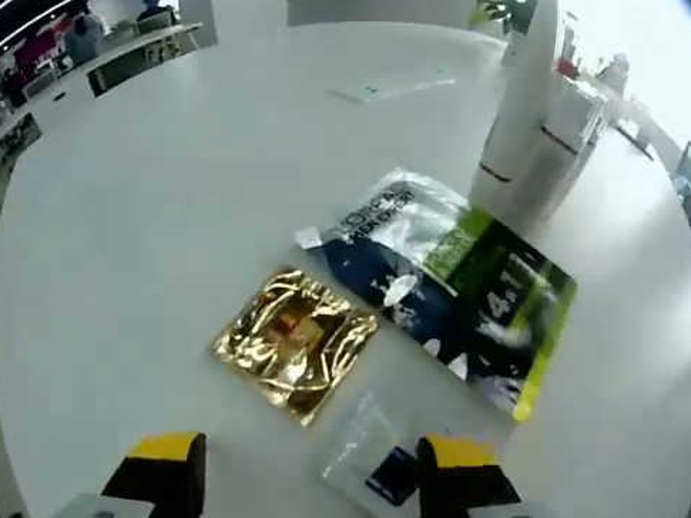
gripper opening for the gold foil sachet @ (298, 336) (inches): 2.4
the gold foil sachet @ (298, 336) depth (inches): 5.8
